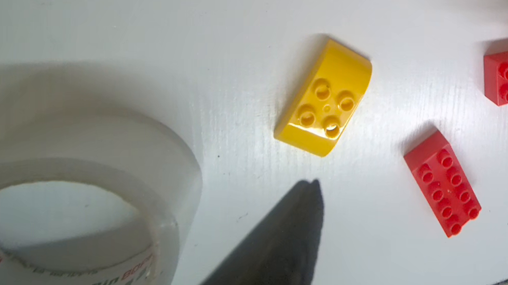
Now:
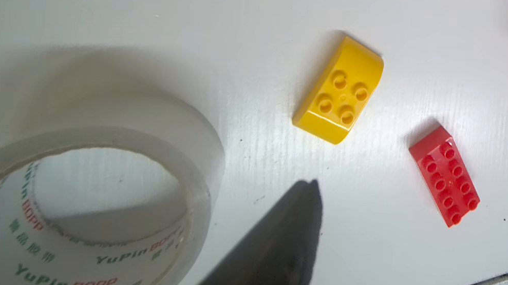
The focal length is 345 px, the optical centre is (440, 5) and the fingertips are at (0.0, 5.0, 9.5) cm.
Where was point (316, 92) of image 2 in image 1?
[297, 103]
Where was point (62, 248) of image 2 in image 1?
[25, 282]
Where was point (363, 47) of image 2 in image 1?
[349, 51]
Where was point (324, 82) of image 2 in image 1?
[305, 92]
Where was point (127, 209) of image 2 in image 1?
[95, 235]
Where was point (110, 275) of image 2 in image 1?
out of view
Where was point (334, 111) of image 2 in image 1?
[318, 123]
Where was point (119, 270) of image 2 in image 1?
out of view
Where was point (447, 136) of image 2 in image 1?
[444, 143]
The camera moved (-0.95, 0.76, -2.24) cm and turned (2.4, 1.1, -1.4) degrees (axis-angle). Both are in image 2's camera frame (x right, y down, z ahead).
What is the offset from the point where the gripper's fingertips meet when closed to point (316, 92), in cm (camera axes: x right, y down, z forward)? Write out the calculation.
Same point in image 1: (297, 103)
Lens distortion: small
With the camera's turn undone = (297, 103) rotated by (-2.4, -1.1, 1.4) degrees = (285, 116)
Parallax in x = 285 - 316 = -31 px
Pixels from centre = 285 - 440 = -155 px
Depth = (focal length * move right - pixels from centre * move ahead) / parallax = (345 * (-0.95) - (-155) * (-2.24)) / (-31) = (-327.75 - 347.2) / (-31) = -674.95 / (-31) = 21.8 cm
Right of the camera ≈ -7.8 cm
Down from the camera ≈ 5.2 cm
From the fingertips = (right, down, depth) - fingertips = (-7.8, 5.2, 21.8) - (0.0, 5.0, 9.5) = (-7.8, 0.2, 12.3) cm
Between the fingers? no
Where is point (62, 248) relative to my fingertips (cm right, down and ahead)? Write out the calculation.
Same point in image 1: (25, 282)
Lens distortion: small
With the camera's turn undone = (25, 282) rotated by (-2.4, -1.1, 1.4) degrees = (-14, 303)
Parallax in x = -14 - 62 = -76 px
Pixels from centre = -14 - 440 = -454 px
Depth = (focal length * move right - pixels from centre * move ahead) / parallax = (345 * (-0.95) - (-454) * (-2.24)) / (-76) = (-327.75 - 1016.96) / (-76) = -1344.71 / (-76) = 17.7 cm
Right of the camera ≈ -19.5 cm
Down from the camera ≈ 11.7 cm
From the fingertips = (right, down, depth) - fingertips = (-19.5, 11.7, 17.7) - (0.0, 5.0, 9.5) = (-19.5, 6.7, 8.2) cm
Between the fingers? no
